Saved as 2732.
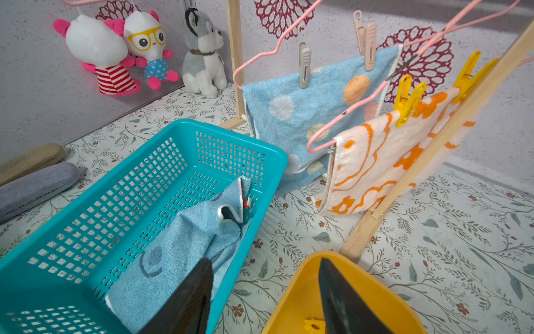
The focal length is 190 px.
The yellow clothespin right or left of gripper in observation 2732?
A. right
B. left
A. right
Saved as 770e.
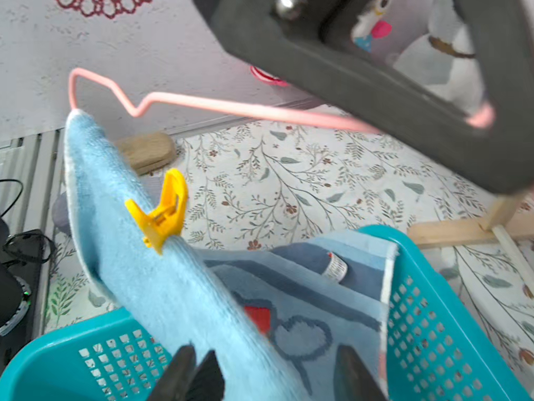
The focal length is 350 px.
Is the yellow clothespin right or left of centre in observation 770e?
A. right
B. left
B. left
